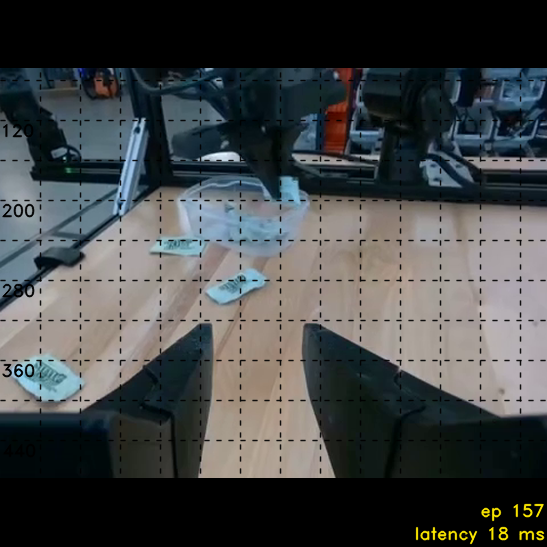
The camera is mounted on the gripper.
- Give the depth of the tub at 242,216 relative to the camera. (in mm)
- 385 millimeters.
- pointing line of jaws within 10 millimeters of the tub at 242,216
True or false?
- False.
